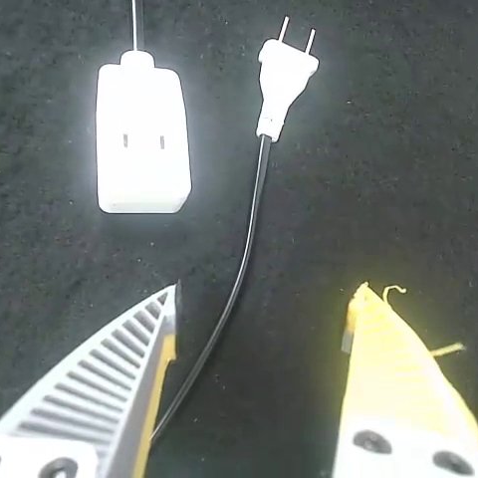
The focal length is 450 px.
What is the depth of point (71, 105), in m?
0.176
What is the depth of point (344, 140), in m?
0.204
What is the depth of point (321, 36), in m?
0.221
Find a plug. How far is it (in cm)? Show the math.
Position in the image: (288, 67)
Opposite edges: (261, 68), (301, 91)
Apparent span = √((301 − 261)² + (91 − 68)²) = 46 px
Actual span ≈ 2.0 cm
Distance = focal length × actual span ÷ apparent span = 450 × 2.0 ÷ 46 = 19.6 cm
